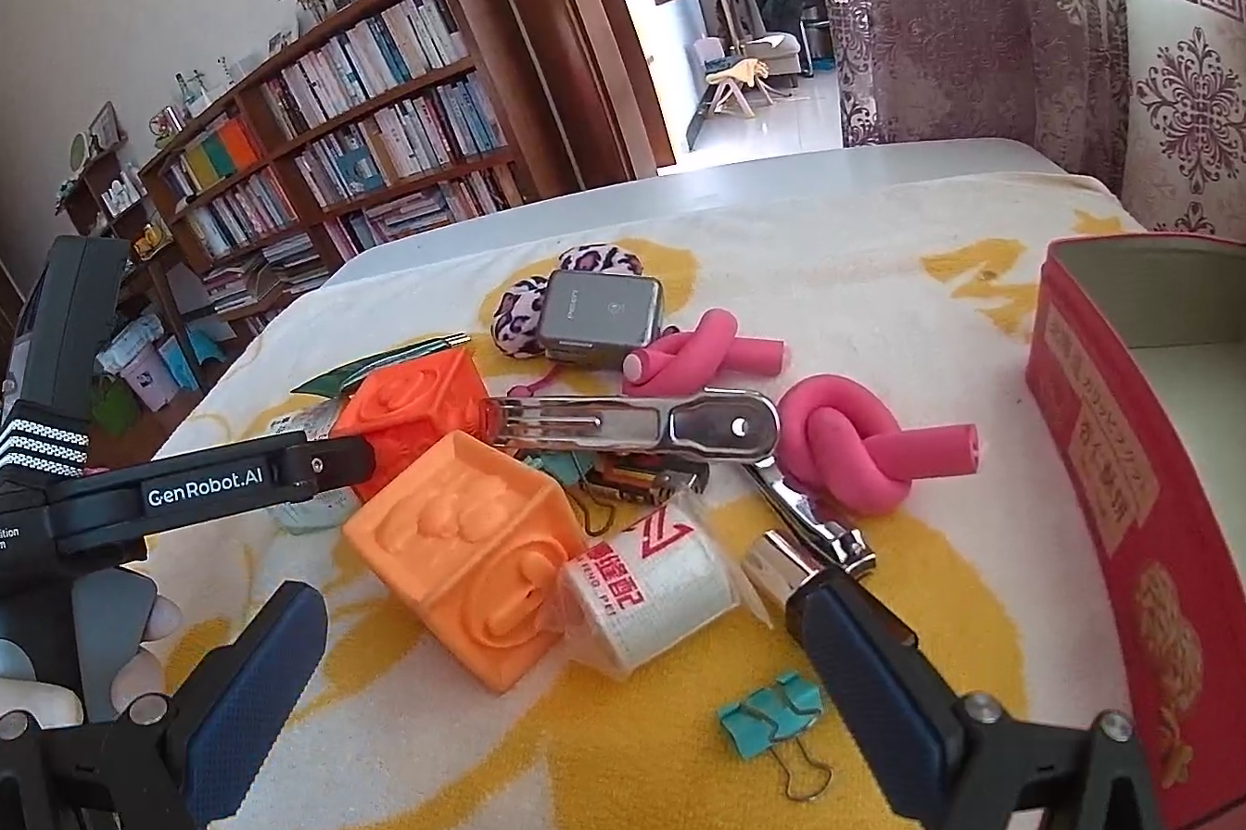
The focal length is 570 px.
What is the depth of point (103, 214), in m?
1.815
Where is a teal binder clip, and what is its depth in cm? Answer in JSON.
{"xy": [769, 721], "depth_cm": 12.6}
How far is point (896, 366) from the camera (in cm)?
21.8
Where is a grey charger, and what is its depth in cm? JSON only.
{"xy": [596, 313], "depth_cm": 26.3}
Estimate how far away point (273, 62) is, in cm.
119.0
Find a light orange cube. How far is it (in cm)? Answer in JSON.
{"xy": [472, 543], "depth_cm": 15.4}
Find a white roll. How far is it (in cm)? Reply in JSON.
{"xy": [653, 596], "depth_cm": 14.2}
